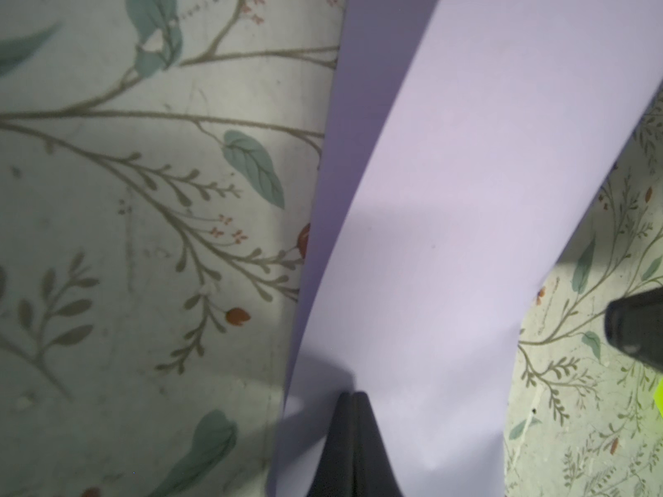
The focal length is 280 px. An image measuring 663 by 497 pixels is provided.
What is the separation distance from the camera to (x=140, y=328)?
77 millimetres

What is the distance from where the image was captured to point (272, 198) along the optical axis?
85 mm

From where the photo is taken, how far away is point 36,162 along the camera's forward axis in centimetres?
6.8

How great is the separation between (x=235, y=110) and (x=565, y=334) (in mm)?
181

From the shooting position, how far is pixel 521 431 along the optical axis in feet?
0.44

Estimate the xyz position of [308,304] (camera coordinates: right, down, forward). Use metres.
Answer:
(-0.007, 0.016, 0.088)

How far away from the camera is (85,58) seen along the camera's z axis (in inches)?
2.72

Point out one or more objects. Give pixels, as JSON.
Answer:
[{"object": "paper", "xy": [449, 216]}]

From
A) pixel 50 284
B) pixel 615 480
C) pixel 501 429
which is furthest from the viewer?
pixel 615 480

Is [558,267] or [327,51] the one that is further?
[558,267]

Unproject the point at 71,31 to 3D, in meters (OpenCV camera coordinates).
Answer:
(-0.060, -0.047, 0.068)

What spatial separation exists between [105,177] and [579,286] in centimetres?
20.4

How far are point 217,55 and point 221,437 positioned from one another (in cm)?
10.1

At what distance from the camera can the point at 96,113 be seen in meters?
0.07

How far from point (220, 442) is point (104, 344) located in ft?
0.13

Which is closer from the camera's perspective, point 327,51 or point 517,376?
point 327,51

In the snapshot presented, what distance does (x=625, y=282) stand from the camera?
0.16m

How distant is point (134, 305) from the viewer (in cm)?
7.6
